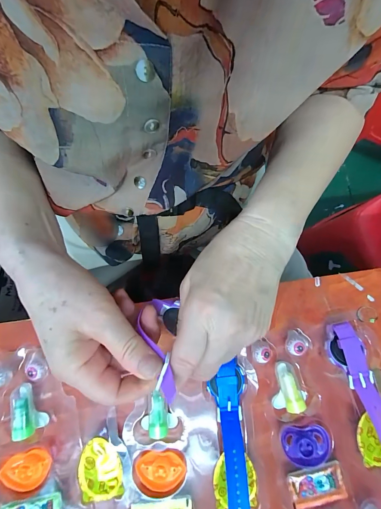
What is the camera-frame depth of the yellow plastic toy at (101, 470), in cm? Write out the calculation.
Edge pixels: (100, 436), (100, 502)
Physical span across the line of sight ≈ 6.1 cm
Span in the image = 502 - 436 = 66 px
Focal length ≈ 270 px
Distance from the camera = focal length · physical span / span in the image = 270 · 6.1 / 66 = 25.0 cm
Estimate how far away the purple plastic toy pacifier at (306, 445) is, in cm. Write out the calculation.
Edge pixels: (281, 445), (332, 445)
Physical span across the line of sight ≈ 4.9 cm
Span in the image = 332 - 281 = 51 px
Distance from the camera = focal length · physical span / span in the image = 270 · 4.9 / 51 = 25.9 cm
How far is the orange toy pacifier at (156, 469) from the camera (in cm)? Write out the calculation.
Edge pixels: (132, 471), (186, 471)
Physical span across the line of sight ≈ 5.1 cm
Span in the image = 186 - 132 = 54 px
Distance from the camera = focal length · physical span / span in the image = 270 · 5.1 / 54 = 25.5 cm
